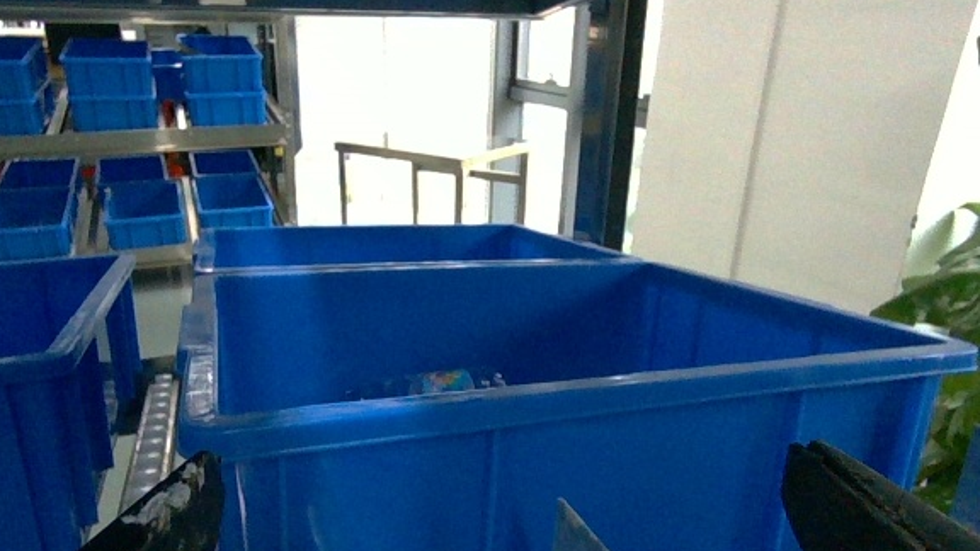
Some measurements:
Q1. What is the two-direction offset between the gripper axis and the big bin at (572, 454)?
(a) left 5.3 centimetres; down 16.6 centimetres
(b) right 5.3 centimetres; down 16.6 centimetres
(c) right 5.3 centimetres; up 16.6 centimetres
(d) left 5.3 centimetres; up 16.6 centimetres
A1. b

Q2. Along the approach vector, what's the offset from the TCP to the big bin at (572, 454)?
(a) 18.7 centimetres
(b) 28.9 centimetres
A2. a

